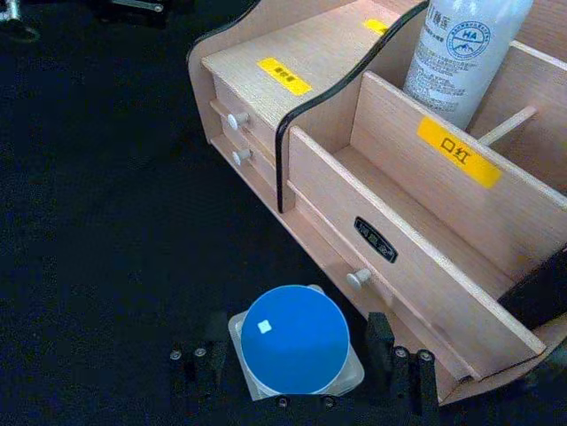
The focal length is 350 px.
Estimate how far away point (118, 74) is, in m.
0.388
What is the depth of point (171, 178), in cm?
30.0
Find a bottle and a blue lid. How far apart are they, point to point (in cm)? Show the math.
Bottle: at (467, 35), depth ≈ 16.3 cm
Blue lid: at (296, 339), depth ≈ 16.9 cm
Gap across the image ≈ 16.6 cm
Depth gap = 16.9 - 16.3 = 0.6 cm
Straight-line distance = √(gap across the image² + depth gap²) = √(16.6² + 0.6²) = 16.6 cm
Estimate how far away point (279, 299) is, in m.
0.181
